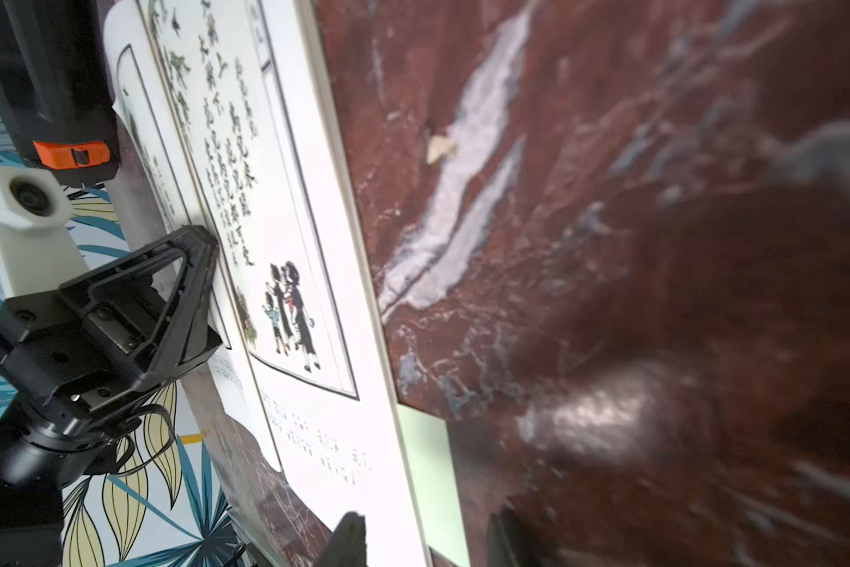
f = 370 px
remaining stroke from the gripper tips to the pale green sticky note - 19 millimetres
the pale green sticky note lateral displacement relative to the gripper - right: 2 millimetres
